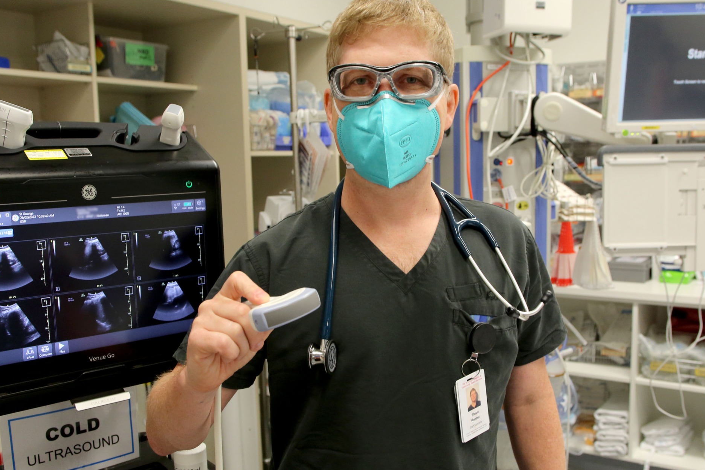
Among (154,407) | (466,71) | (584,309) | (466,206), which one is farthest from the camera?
(584,309)

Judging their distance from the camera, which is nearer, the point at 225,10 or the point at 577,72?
the point at 225,10

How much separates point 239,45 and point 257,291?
211 cm

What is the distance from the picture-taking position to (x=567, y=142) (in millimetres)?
3726

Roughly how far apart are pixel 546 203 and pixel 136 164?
1.78 metres

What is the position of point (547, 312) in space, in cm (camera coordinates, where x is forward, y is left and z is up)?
(126, -40, -16)

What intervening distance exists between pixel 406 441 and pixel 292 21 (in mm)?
2338

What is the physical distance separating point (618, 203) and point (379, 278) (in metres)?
0.97

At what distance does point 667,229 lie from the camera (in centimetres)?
175

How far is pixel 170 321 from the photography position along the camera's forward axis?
3.71 feet

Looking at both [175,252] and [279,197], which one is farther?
[279,197]

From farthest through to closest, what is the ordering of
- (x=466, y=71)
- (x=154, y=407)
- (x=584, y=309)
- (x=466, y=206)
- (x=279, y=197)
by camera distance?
(x=584, y=309)
(x=279, y=197)
(x=466, y=71)
(x=466, y=206)
(x=154, y=407)

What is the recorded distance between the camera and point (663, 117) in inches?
68.6

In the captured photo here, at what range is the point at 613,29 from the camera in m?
1.70

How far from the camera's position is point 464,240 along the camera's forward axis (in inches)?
46.7

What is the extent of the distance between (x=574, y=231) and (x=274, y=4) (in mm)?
2037

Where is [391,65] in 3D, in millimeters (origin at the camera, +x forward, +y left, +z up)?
(1107, -70, 302)

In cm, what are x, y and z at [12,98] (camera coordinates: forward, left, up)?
(254, 138, 56)

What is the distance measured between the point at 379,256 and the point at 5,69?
1.73 meters

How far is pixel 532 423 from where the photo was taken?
1257mm

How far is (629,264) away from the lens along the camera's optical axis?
3225 mm

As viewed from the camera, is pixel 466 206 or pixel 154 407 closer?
pixel 154 407

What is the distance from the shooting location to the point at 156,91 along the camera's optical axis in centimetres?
288
